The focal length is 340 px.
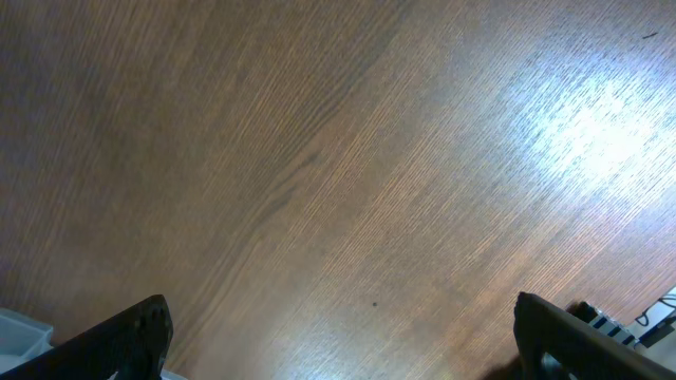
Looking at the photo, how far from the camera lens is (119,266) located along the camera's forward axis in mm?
352

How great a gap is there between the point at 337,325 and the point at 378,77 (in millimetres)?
257

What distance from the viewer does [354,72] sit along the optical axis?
11.11 inches

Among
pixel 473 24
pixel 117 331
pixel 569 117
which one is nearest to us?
pixel 117 331

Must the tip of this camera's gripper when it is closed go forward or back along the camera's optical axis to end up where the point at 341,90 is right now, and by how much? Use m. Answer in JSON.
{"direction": "forward", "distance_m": 0.192}

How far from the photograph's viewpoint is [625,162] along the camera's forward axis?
30.1 cm

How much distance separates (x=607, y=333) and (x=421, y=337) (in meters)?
0.187

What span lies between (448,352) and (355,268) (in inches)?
5.86

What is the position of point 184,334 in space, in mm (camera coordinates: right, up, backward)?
(-168, -162, -379)

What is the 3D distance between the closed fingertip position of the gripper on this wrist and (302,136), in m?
0.223

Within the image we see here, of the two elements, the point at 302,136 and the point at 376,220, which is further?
the point at 376,220

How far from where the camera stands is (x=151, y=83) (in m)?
0.289

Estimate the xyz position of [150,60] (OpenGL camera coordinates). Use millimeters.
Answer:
(-154, 107, -283)

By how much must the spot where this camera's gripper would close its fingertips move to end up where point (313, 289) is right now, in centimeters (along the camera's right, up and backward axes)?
(-2.2, -7.0, -26.0)

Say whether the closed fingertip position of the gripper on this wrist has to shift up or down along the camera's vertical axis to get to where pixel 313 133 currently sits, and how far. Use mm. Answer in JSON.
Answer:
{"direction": "up", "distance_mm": 83}

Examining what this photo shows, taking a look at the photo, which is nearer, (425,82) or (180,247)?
(425,82)

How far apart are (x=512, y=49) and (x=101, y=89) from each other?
13.58 inches

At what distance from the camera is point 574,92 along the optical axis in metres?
0.282

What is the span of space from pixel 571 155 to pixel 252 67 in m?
0.287

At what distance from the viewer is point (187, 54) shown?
0.921ft

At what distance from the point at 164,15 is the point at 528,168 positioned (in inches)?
13.16

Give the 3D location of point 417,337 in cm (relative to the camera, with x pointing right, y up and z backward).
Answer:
(9.0, -16.2, -37.1)

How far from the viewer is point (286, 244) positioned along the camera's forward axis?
0.338 m

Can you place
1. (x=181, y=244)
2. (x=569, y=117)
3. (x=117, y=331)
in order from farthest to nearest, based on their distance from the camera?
(x=181, y=244) → (x=569, y=117) → (x=117, y=331)

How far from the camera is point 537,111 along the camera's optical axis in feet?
0.946

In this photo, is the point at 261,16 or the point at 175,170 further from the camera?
the point at 175,170

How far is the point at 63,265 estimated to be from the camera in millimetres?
353
